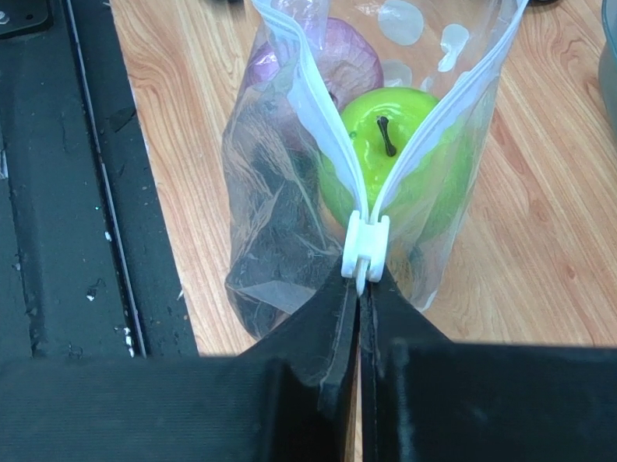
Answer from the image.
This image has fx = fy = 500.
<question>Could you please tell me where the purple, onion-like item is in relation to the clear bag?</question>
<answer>The purple, onion-like item is inside the clear bag.</answer>
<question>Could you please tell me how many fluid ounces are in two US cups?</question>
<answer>There are 16 US fluid ounces in two US cups.</answer>
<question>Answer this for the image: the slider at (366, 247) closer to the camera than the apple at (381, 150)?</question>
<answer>Yes.</answer>
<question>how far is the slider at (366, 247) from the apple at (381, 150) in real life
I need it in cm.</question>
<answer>About 12 cm.</answer>
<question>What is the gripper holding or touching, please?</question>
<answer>The bag's white zipper slider</answer>
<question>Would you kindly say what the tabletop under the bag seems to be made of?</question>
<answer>The tabletop seems to be made of wood or a wood-look laminate.</answer>
